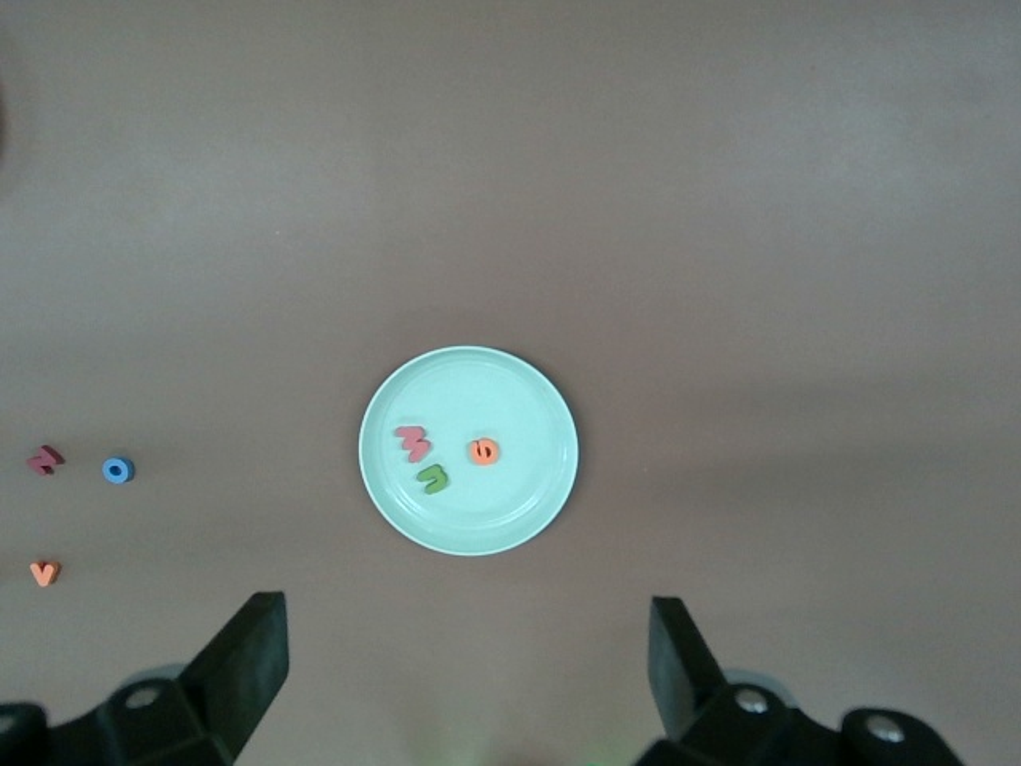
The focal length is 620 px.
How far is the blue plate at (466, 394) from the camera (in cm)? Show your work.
Actual size ≈ 19.8 cm
Edge pixels: (359, 450), (578, 450)
Size in the image = 578 − 359 = 219 px
Depth = focal length × actual size / size in the image = 620 × 19.8 / 219 = 56.1 cm
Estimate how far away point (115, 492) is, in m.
0.594
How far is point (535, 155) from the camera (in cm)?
52.9
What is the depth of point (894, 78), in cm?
51.2
